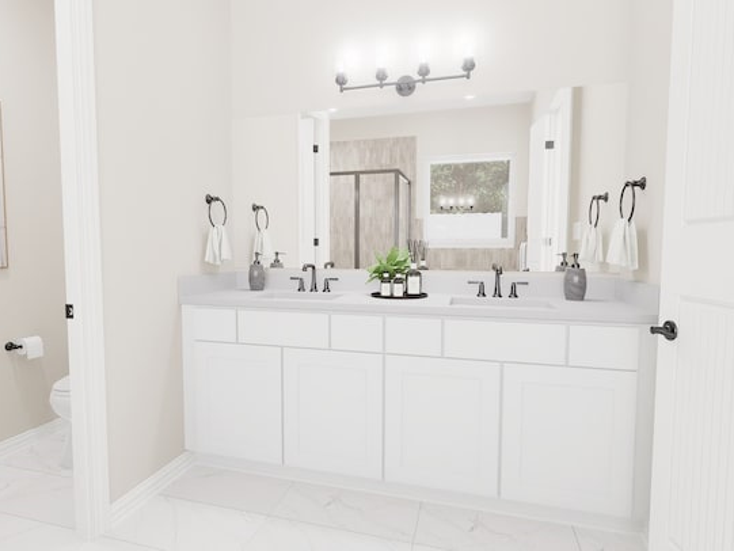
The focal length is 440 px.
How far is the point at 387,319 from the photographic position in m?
1.87

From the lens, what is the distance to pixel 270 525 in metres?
1.72

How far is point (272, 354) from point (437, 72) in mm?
1667

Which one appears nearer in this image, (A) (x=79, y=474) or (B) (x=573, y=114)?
(A) (x=79, y=474)

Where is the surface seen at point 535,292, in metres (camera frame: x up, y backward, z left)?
(-0.08, -2.26, -0.84)

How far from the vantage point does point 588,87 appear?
84.3 inches

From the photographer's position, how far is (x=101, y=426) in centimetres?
163

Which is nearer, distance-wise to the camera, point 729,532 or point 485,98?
point 729,532

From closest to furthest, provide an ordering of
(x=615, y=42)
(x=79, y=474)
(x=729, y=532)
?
1. (x=729, y=532)
2. (x=79, y=474)
3. (x=615, y=42)

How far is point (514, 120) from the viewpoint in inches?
89.4

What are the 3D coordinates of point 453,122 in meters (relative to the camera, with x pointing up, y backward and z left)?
(0.80, -2.33, -0.45)

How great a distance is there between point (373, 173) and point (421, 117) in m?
0.38

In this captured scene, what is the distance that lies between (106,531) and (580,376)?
6.20ft

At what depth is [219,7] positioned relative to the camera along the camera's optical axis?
2.40 metres

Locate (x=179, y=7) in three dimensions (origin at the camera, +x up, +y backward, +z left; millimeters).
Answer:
(1287, -2070, 900)

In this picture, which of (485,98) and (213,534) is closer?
(213,534)

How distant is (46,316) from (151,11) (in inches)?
69.3

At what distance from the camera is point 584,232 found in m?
2.15

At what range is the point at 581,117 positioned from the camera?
217 centimetres

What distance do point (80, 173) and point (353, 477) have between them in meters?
1.65

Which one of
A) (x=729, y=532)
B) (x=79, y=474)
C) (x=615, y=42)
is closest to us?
(x=729, y=532)

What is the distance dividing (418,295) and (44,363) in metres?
2.16

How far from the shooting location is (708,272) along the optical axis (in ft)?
3.81
